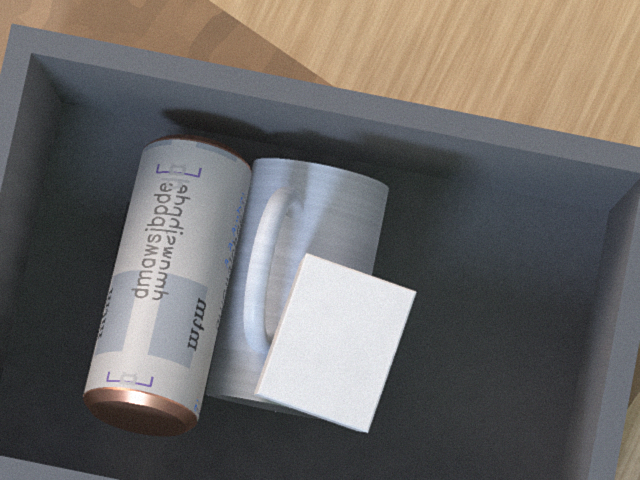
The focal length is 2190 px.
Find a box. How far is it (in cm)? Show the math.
Pixel: (335, 343)
Edge pixels: (310, 414), (360, 272)
Size in the image = sqrt((360 - 310)^2 + (414 - 272)^2) = 151 px
True size: about 6.5 cm
Distance from the camera = focal length * true size / size in the image = 2190 * 6.5 / 151 = 94.3 cm
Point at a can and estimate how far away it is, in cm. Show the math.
Pixel: (168, 286)
Edge pixels: (135, 432), (200, 137)
Size in the image = sqrt((200 - 135)^2 + (432 - 137)^2) = 302 px
True size: about 14.0 cm
Distance from the camera = focal length * true size / size in the image = 2190 * 14.0 / 302 = 101.5 cm
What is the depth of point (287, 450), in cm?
106.8
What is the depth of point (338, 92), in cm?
97.2
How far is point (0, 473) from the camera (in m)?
0.950
